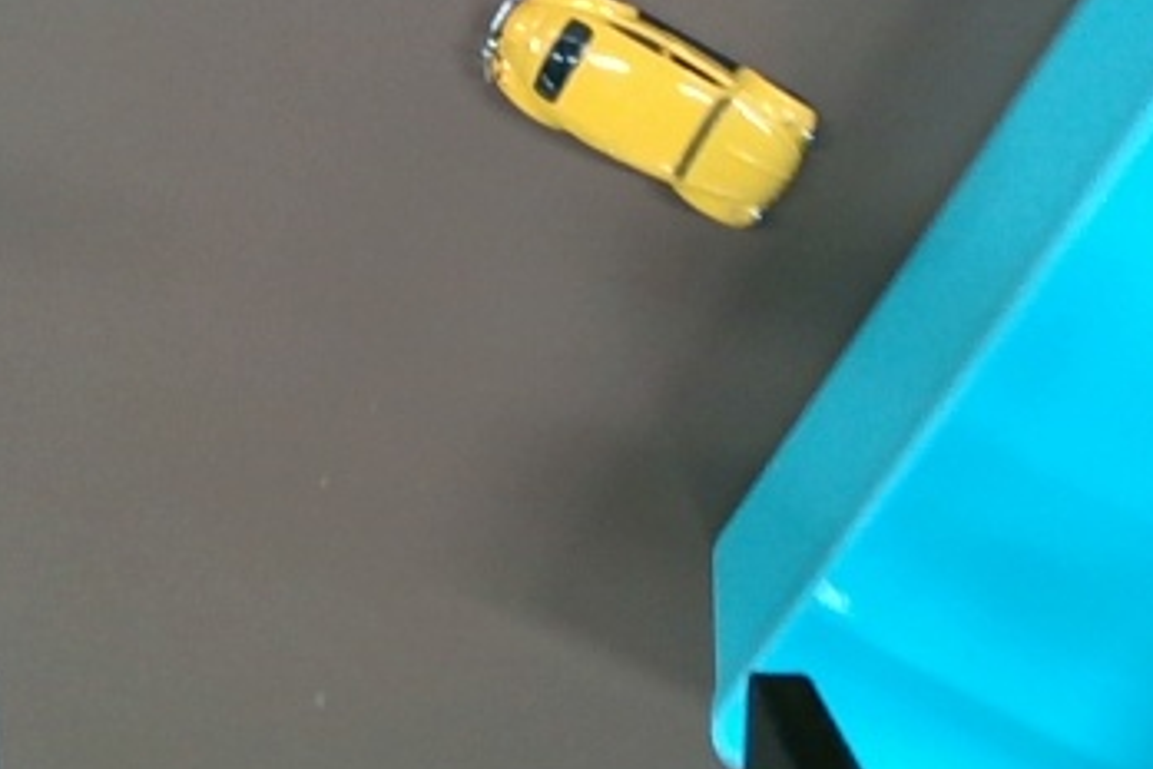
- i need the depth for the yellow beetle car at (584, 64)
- 38.7 centimeters
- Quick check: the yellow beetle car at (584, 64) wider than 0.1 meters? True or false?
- false
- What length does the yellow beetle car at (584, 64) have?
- 10.7 centimeters
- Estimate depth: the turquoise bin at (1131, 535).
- 45.5 centimeters
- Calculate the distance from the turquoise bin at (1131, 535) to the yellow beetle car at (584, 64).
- 26.5 centimeters
